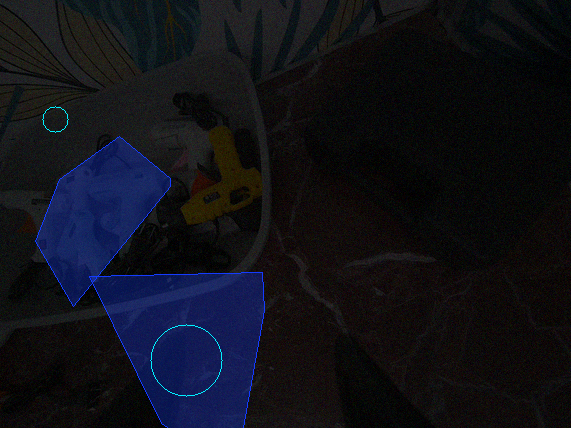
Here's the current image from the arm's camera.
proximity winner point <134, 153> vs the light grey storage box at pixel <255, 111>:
light grey storage box at pixel <255, 111>
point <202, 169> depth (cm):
31
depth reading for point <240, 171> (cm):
31
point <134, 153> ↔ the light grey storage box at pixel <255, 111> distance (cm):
28
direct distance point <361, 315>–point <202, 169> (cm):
26
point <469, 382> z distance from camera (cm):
27
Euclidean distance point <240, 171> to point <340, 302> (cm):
20
